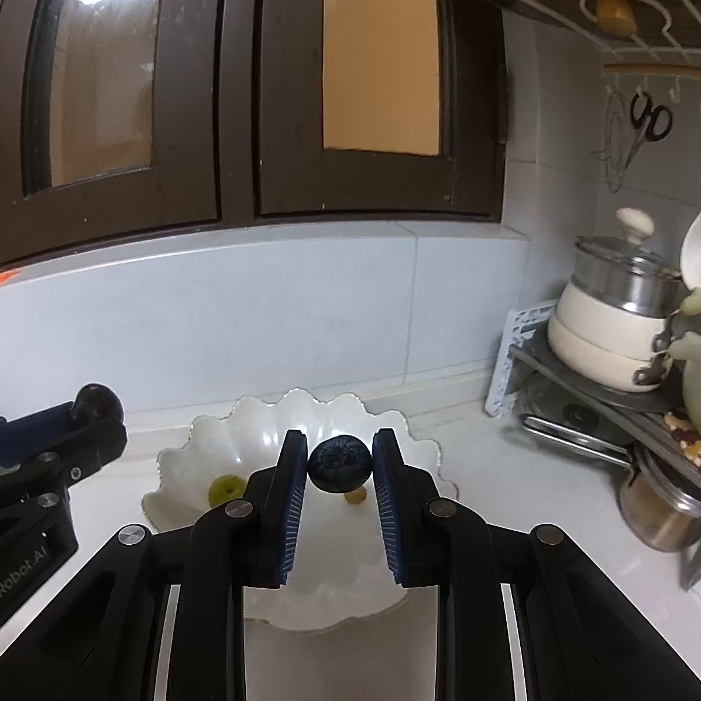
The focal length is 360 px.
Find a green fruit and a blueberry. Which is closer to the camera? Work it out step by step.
Green fruit: pixel (224, 488), depth ≈ 31.3 cm
Blueberry: pixel (342, 461), depth ≈ 11.3 cm
Comparison: 11.3 < 31.3
Closer: blueberry
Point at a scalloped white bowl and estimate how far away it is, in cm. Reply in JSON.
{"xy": [342, 578], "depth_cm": 27.2}
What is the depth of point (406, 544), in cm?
7.0
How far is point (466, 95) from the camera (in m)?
0.394
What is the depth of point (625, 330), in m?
0.286
